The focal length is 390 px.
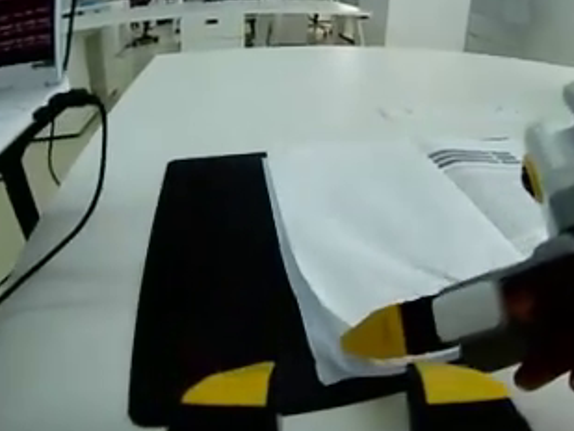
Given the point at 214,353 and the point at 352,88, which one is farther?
the point at 352,88

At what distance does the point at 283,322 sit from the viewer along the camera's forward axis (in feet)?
0.830

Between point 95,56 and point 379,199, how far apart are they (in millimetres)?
3060

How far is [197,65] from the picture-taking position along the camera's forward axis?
0.850 metres

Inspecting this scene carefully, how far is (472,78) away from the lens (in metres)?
0.803

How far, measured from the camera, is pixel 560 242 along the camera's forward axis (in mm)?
134

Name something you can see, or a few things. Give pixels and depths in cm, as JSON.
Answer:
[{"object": "page", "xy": [376, 223], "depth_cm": 33.3}, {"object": "folder", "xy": [201, 281], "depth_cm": 28.5}]

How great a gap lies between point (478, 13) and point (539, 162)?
12.752 feet

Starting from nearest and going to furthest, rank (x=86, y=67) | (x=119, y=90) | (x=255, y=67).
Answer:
(x=255, y=67)
(x=86, y=67)
(x=119, y=90)

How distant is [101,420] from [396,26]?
9.742 feet

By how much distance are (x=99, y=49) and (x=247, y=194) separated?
2.948 meters

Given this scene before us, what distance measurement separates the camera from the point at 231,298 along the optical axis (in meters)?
0.271

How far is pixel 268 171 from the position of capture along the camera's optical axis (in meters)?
0.421

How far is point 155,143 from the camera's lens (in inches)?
19.27

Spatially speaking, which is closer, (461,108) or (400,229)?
(400,229)

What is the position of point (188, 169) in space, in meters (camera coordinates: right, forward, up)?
(-0.112, 0.429, 0.050)

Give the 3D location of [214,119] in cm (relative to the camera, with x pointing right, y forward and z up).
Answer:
(-10.8, 55.3, 13.7)

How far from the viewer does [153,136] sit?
0.510 metres
